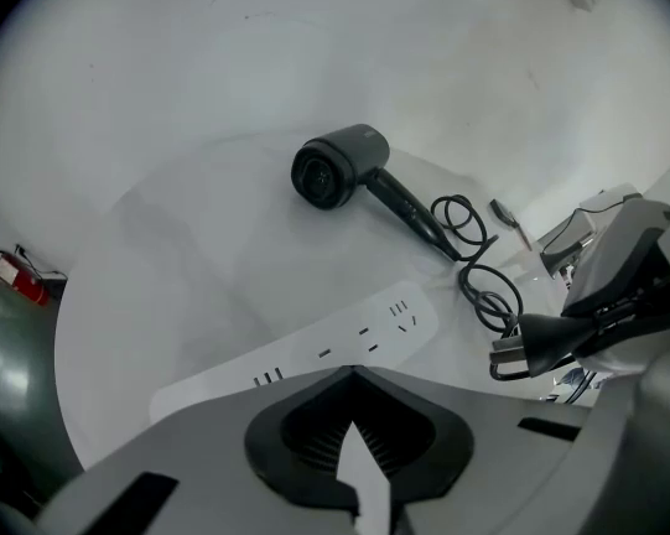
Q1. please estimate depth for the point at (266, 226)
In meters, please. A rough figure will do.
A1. 0.18

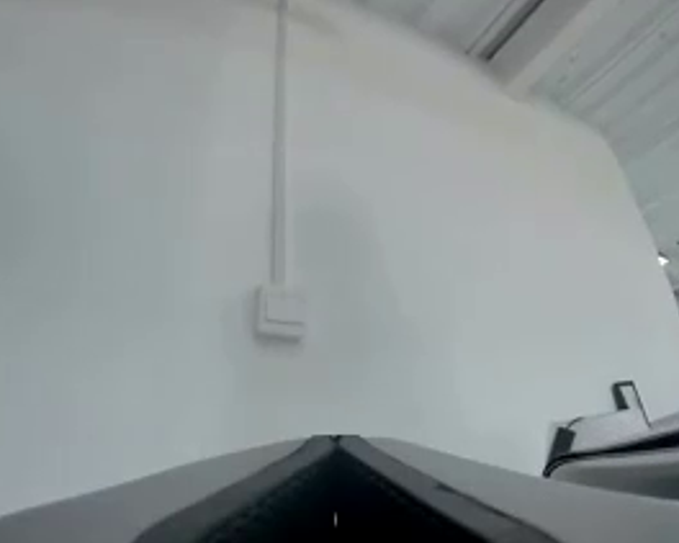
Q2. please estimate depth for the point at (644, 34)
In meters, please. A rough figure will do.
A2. 1.34

